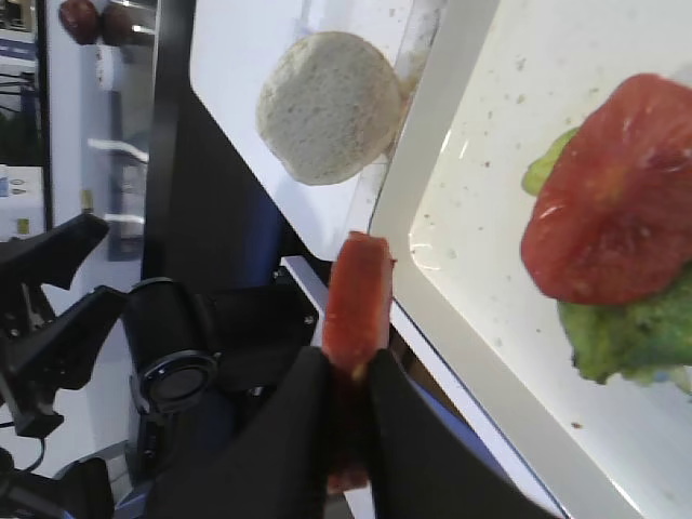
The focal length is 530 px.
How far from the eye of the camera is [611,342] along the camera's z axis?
0.182 meters

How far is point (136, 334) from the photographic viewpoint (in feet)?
1.441

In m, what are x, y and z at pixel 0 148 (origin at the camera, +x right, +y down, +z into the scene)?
(-1.576, -0.428, 2.409)

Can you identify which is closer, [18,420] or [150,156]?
[18,420]

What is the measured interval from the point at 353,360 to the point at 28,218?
5.906ft

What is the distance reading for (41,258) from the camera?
379 millimetres

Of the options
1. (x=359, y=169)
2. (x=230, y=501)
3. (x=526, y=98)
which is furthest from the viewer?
(x=359, y=169)

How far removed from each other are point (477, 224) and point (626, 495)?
0.134m

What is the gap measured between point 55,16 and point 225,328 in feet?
3.833

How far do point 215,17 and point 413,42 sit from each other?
1.227 feet

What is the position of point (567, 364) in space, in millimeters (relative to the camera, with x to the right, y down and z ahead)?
(96, 54, 234)

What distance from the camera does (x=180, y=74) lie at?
2.383 ft

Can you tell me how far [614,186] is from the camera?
0.579ft

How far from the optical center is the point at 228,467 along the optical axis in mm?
73

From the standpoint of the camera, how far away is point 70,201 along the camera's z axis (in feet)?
5.053

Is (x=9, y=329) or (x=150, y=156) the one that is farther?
(x=150, y=156)

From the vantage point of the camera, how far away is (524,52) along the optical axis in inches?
9.63

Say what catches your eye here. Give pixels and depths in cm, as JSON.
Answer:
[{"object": "thin red slab", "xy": [357, 315], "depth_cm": 10.9}]
